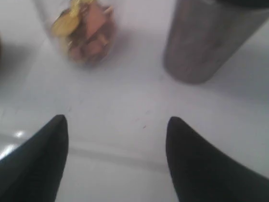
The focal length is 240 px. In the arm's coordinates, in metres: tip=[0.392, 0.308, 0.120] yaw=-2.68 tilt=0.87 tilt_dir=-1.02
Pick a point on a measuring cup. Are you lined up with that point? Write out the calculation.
Measuring cup: at (81, 24)
Where the gripper would land if lowered vertically: (126, 174)
Error right in the image ≈ -0.038 m
Error up in the image ≈ 0.126 m
Image right, in the arm's axes = (cos(yaw), sin(yaw)) = (cos(-2.68), sin(-2.68)) = (-0.895, -0.445)
Image up, in the arm's axes = (-sin(yaw), cos(yaw)) = (0.445, -0.895)
Move = error right × image right + error up × image up = -0.038 × (-0.895, -0.445) + 0.126 × (0.445, -0.895) = (0.090, -0.096) m
New position = tip + move = (0.392, 0.308) + (0.090, -0.096) = (0.482, 0.212) m
Length of the move = √(0.090² + (-0.096)²) = 0.132 m
Lined up (within 0.02 m)? 0.132 ≥ 0.02, so no
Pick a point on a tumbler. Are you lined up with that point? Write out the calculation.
Tumbler: at (211, 33)
Where the gripper would land if lowered vertically: (126, 174)
Error right in the image ≈ 0.073 m
Error up in the image ≈ 0.093 m
Image right, in the arm's axes = (cos(yaw), sin(yaw)) = (cos(-2.68), sin(-2.68)) = (-0.895, -0.445)
Image up, in the arm's axes = (-sin(yaw), cos(yaw)) = (0.445, -0.895)
Move = error right × image right + error up × image up = 0.073 × (-0.895, -0.445) + 0.093 × (0.445, -0.895) = (-0.024, -0.116) m
New position = tip + move = (0.392, 0.308) + (-0.024, -0.116) = (0.368, 0.192) m
Length of the move = √((-0.024)² + (-0.116)²) = 0.118 m
Lined up (within 0.02 m)? 0.118 ≥ 0.02, so no
